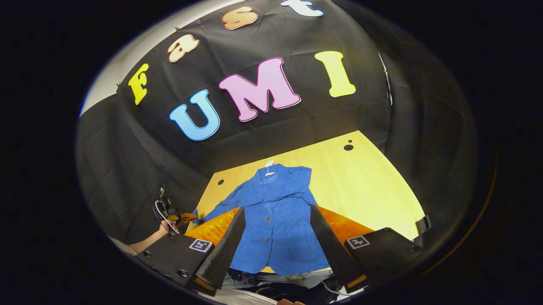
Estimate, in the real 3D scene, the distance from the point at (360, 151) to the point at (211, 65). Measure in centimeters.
92.1
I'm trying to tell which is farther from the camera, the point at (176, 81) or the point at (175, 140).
point at (175, 140)
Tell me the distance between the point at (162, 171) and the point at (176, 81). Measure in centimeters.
77.5
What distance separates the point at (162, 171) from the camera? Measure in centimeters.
82.2
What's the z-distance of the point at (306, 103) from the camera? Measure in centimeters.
65.7
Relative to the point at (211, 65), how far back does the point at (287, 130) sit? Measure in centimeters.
28.2
